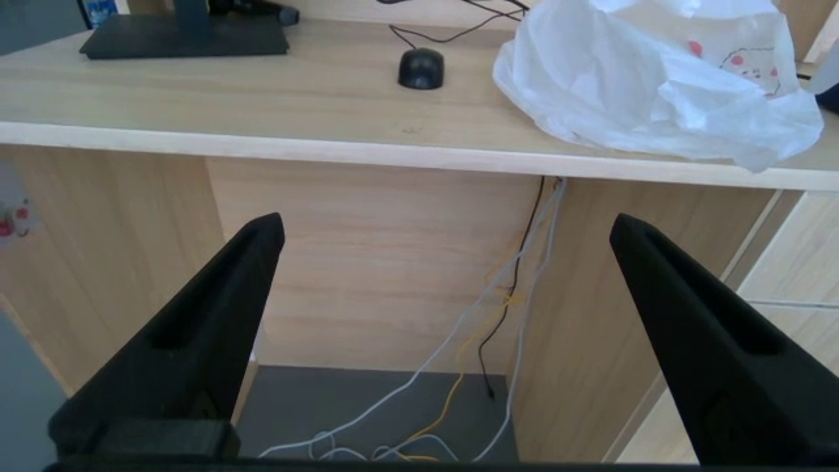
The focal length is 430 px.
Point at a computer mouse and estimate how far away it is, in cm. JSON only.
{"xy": [421, 64], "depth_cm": 47.1}
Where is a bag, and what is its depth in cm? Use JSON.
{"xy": [645, 76], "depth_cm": 29.3}
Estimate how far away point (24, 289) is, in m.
0.528
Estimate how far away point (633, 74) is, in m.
0.303
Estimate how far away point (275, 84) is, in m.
0.453
